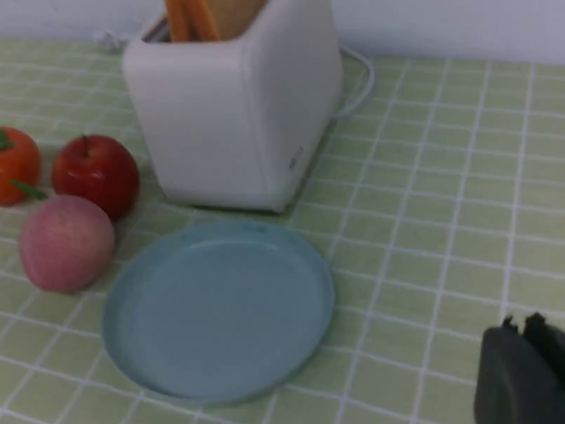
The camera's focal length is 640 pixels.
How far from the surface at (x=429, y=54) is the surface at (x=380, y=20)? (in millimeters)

75 mm

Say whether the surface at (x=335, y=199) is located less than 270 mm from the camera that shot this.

no

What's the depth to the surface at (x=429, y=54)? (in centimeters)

80.8 cm

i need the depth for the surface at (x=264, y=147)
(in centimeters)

52.9 cm

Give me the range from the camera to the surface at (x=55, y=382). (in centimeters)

49.2 cm

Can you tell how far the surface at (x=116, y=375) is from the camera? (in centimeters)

48.9 cm

